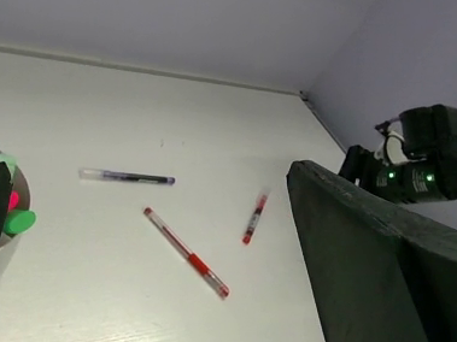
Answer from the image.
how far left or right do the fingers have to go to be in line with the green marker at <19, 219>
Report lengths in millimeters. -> Taken left-right from the claw, the green marker at <19, 219> is located 116 mm left.
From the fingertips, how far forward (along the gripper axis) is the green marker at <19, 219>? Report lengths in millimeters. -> Measured along the approach axis, the fingertips are short of the green marker at <19, 219> by 100 mm.
